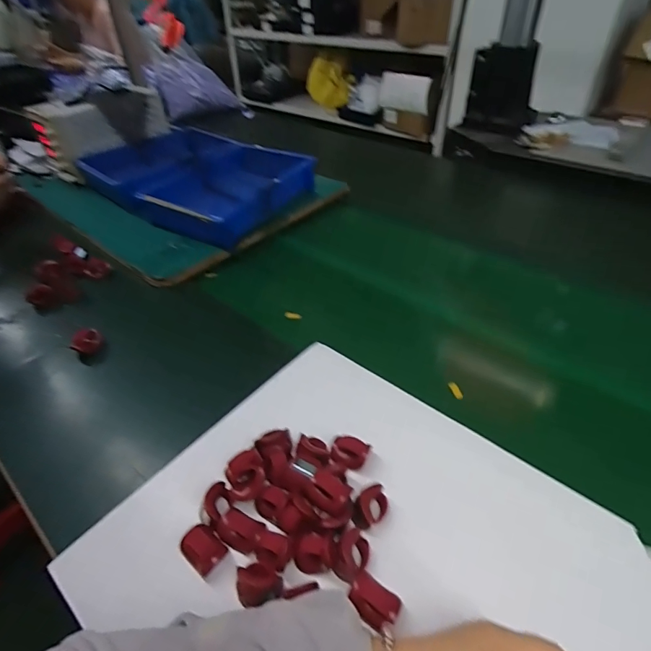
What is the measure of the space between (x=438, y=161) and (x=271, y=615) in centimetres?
130.0

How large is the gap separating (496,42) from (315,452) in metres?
1.104

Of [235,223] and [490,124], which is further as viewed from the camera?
[490,124]

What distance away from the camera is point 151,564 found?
1.363ft

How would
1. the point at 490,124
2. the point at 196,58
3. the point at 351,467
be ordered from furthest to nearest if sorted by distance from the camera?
the point at 196,58 > the point at 490,124 > the point at 351,467

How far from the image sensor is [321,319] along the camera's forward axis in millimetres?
780

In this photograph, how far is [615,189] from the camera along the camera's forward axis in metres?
1.139

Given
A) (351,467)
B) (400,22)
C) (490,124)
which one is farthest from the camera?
(400,22)

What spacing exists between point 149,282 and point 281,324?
0.226 meters

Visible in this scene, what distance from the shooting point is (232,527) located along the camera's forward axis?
374mm

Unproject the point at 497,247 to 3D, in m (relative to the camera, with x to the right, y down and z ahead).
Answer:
(0.563, -0.256, 1.365)

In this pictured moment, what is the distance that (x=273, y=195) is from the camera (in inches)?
30.44

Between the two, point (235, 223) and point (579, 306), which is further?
point (579, 306)

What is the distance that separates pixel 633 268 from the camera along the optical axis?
1.162 metres

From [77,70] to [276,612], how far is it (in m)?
2.072

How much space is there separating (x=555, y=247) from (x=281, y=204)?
941mm

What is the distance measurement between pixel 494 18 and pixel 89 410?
1222 mm

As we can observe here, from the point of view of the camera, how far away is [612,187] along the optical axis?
114.1 cm

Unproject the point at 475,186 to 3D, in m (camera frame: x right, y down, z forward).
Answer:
(0.474, -0.438, 1.315)

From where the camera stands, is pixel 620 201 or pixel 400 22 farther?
pixel 400 22

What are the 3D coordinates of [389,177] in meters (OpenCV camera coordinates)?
(0.204, -0.474, 1.333)

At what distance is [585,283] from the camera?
125.9 centimetres

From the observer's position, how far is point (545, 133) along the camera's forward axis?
39.88 inches
